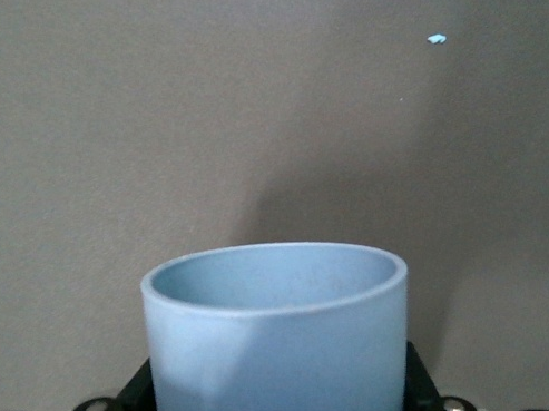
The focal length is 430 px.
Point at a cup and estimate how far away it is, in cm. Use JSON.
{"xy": [277, 338], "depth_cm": 9.1}
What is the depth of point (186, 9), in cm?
17.8
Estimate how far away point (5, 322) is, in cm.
19.8
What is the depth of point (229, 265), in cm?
15.1
